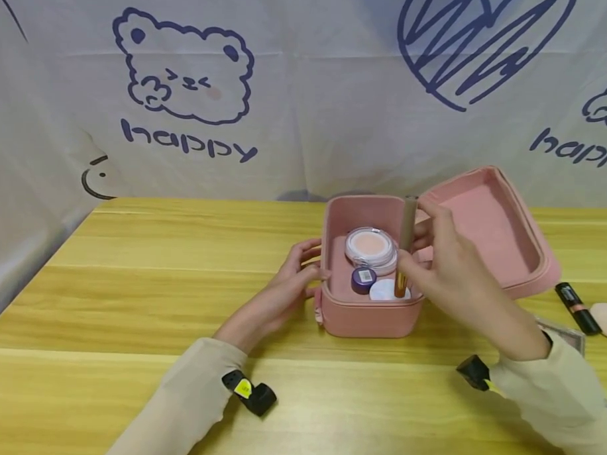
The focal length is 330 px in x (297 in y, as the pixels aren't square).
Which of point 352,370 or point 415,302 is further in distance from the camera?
point 352,370

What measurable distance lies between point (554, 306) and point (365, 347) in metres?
0.279

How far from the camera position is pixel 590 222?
540mm

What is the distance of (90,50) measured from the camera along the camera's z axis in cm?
43.7

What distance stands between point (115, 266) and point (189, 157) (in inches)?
8.79

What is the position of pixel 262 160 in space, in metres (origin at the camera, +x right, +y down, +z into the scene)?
(-0.067, -0.124, 0.564)

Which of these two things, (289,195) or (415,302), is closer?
(415,302)

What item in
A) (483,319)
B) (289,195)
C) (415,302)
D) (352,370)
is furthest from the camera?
(289,195)

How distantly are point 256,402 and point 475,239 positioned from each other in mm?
322

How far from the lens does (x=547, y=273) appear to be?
29.0 cm

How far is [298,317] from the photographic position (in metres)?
0.457

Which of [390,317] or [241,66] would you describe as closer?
[390,317]

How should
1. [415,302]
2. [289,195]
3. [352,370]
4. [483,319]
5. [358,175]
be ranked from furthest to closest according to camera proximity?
[289,195], [358,175], [352,370], [415,302], [483,319]

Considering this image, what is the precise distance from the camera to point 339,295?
1.532ft

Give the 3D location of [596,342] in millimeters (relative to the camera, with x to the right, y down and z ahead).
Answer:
(367, 160, 388)

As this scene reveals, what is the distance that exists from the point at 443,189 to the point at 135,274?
1.566 ft

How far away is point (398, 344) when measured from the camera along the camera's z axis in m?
0.410

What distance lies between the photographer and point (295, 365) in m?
0.407

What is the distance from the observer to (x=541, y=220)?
566 mm

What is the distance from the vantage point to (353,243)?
0.496 meters

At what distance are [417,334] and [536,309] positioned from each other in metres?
0.185

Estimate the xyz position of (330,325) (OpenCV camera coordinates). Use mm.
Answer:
(34, 134, 414)

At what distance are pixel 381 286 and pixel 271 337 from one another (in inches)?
6.41
